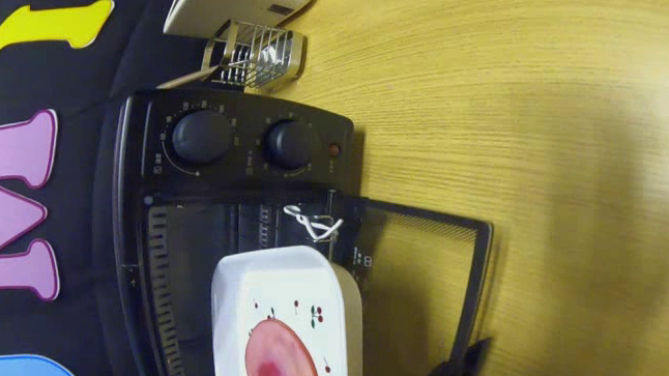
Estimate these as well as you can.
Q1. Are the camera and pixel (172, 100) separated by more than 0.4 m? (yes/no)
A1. no

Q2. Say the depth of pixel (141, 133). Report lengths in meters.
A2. Around 0.170 m.

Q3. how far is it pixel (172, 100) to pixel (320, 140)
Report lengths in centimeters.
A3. 11.0 cm

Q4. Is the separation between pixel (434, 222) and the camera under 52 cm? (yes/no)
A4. yes

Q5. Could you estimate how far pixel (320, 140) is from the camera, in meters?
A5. Roughly 0.248 m.

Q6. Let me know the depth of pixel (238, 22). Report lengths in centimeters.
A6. Around 35.3 cm.

